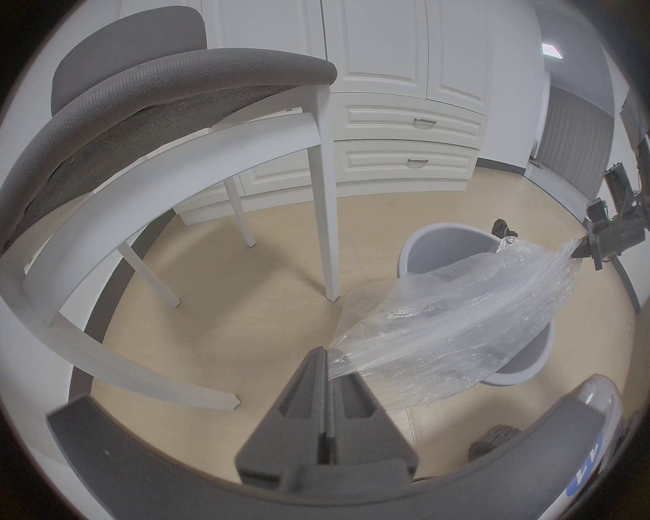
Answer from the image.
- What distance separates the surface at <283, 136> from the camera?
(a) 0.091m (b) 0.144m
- (b) 0.144m
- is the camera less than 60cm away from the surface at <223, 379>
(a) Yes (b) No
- (a) Yes
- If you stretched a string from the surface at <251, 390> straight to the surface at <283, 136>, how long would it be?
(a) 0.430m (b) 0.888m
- (a) 0.430m
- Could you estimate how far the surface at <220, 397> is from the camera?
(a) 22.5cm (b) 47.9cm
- (a) 22.5cm
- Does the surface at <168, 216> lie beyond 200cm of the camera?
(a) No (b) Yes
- (a) No
